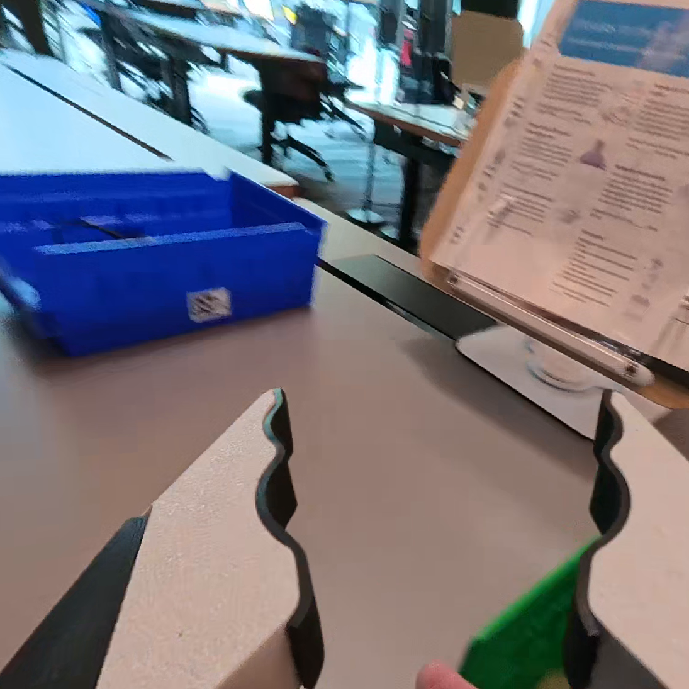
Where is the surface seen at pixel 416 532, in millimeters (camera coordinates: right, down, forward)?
(54, 140, 354)

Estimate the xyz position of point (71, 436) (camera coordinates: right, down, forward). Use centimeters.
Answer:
(-20.2, 7.7, 43.1)

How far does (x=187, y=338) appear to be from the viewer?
574 mm

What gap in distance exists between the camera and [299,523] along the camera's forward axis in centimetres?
35.9

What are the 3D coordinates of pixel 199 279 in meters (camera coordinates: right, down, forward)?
(-0.133, -0.056, 0.557)

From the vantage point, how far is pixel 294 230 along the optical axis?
1.956 ft

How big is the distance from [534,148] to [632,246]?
0.460 feet

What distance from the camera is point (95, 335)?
1.722 feet

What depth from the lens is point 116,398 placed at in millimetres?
476

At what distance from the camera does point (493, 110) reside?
0.53 meters

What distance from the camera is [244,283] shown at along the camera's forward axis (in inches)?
23.27

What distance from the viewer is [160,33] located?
11.709 ft

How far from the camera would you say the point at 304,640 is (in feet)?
0.23
